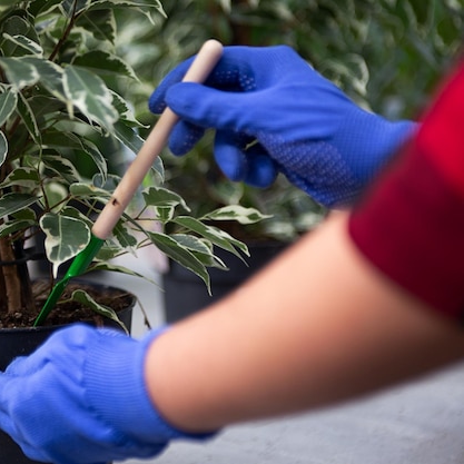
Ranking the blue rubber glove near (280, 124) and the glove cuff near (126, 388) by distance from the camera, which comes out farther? The blue rubber glove
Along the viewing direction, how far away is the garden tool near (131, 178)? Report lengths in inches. 34.7 inches
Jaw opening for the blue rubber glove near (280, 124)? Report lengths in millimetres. 97 millimetres
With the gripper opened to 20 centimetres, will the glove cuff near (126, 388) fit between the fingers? Yes
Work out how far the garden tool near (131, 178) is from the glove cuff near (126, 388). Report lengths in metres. 0.213 metres
